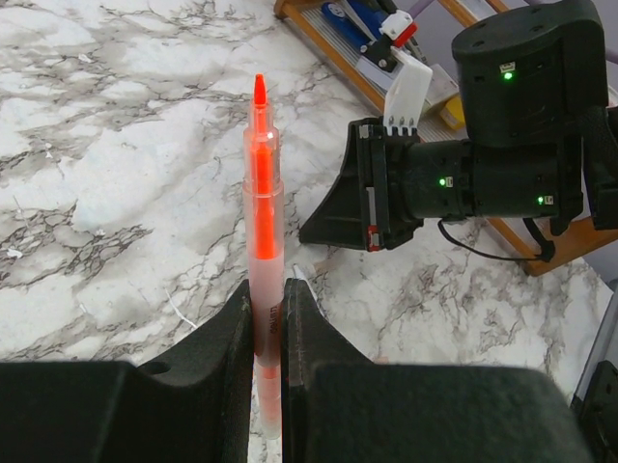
What's the range from the camera to the spot at pixel (504,285) (cm)? Leave out the unit.

51.2

Okay, the spot at pixel (256,197) versus the spot at pixel (176,357): which one's closer to the camera?

spot at pixel (176,357)

Estimate how far from the lens the spot at pixel (616,39) is. [cm] Leave out the unit.

56.7

Okay, the spot at pixel (482,184) versus the spot at pixel (230,376): which one's closer to the camera?

spot at pixel (230,376)

Let me know the depth of the spot at pixel (82,104). [cm] Leave out the unit.

34.9

